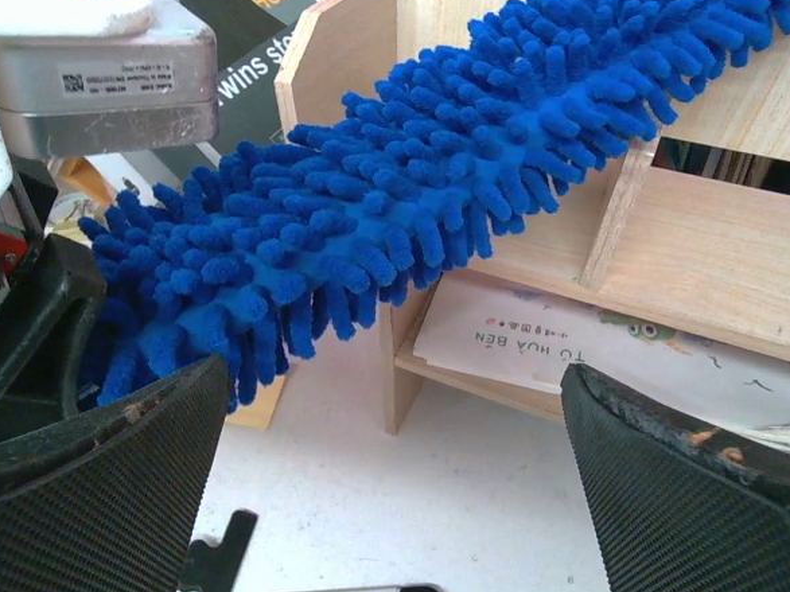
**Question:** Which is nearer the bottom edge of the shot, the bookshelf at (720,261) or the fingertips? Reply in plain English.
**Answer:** The fingertips are closer to the bottom edge than the bookshelf at (720,261).

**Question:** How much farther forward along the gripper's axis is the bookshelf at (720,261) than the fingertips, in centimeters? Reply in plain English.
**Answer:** Along the gripper's pointing direction, the bookshelf at (720,261) lies ahead of the fingertips by 14.2 cm.

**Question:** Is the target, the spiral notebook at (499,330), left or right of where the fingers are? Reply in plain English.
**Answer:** Measured against the claw, the spiral notebook at (499,330) lies right.

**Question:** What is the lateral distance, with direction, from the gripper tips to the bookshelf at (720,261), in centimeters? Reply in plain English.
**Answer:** To line the gripper up with the bookshelf at (720,261), it needs to move 19.0 cm to the right.

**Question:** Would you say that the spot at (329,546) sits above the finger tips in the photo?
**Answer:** No.

